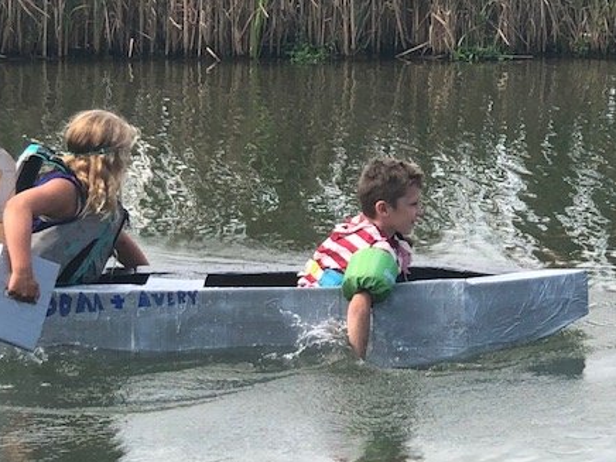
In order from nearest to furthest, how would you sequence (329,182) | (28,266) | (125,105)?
(28,266) → (329,182) → (125,105)

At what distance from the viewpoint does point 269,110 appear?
1314 cm

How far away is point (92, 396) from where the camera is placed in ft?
19.8

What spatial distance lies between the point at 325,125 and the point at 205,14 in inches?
146

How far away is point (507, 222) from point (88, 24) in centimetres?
766

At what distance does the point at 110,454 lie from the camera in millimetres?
5439

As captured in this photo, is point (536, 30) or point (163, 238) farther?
point (536, 30)

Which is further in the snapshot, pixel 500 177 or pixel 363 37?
pixel 363 37

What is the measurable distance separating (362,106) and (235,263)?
18.5ft

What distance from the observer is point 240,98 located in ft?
45.1

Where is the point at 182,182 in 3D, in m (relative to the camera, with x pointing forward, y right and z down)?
(10.16, -0.79, -0.30)

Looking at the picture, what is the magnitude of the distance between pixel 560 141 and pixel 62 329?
6313mm

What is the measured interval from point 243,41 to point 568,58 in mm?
3453

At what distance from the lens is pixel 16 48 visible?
1566 cm

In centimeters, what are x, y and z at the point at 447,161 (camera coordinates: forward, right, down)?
(1109, 96, -48)

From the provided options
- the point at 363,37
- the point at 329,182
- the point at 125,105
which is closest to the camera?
the point at 329,182

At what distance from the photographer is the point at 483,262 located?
8.31m

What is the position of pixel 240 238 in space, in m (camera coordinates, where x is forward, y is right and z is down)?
(8.74, -0.36, 0.04)

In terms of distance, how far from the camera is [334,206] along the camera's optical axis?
9.51 meters

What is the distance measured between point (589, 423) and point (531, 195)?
422cm

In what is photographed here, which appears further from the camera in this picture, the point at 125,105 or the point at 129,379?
the point at 125,105

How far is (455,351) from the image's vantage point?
6516 mm

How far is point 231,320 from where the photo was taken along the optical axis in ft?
21.2
